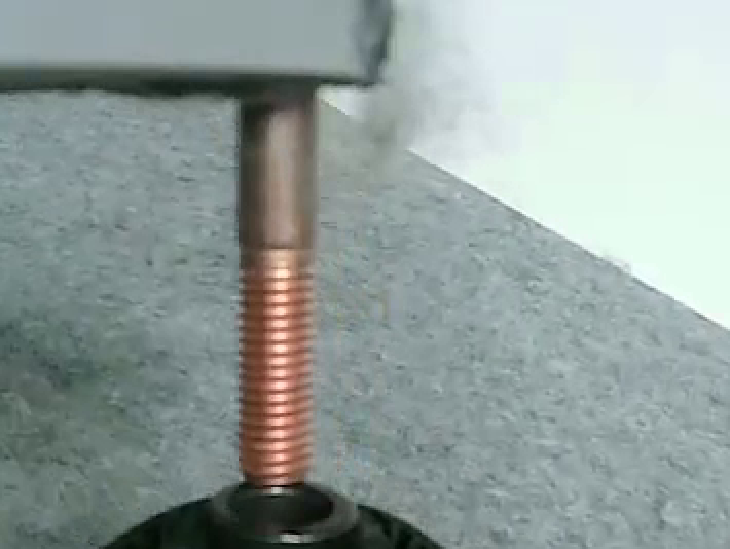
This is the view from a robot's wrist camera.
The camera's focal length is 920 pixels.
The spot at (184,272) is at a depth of 37.8 centimetres.
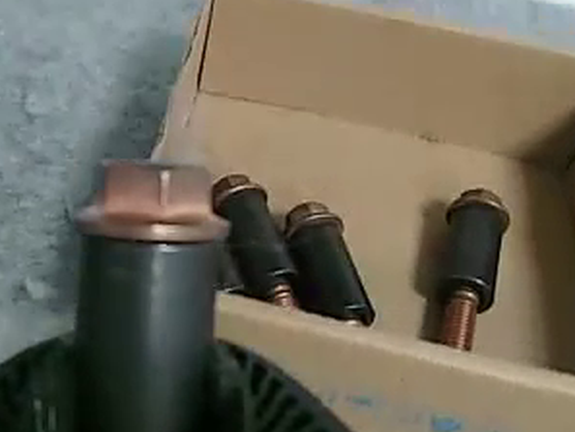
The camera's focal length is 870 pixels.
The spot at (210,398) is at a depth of 12.0 centimetres.
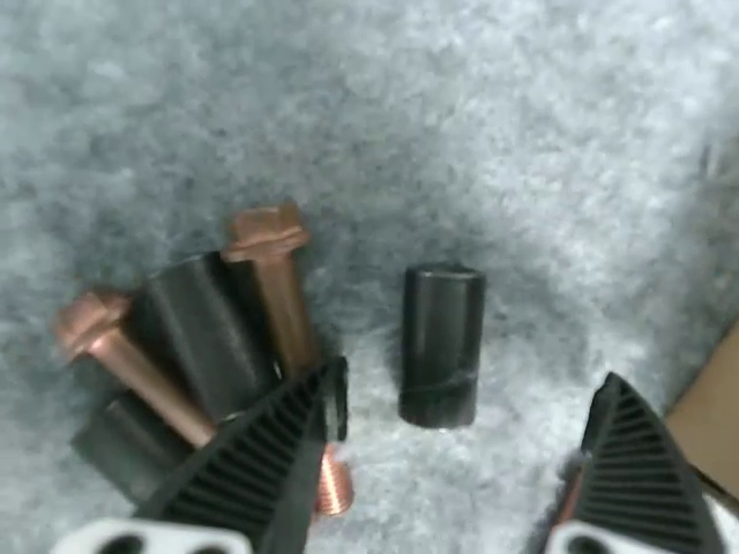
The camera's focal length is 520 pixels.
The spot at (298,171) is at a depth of 11.6 centimetres.
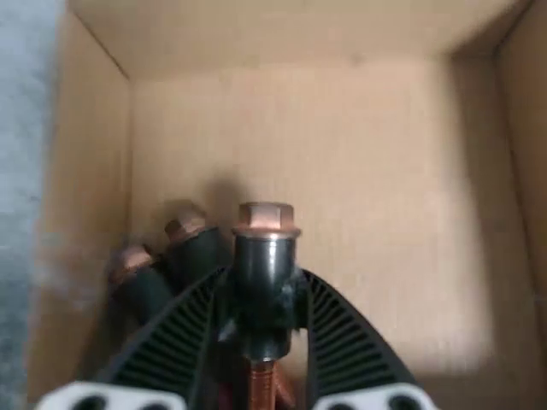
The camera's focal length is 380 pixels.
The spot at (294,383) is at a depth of 13.3 centimetres.
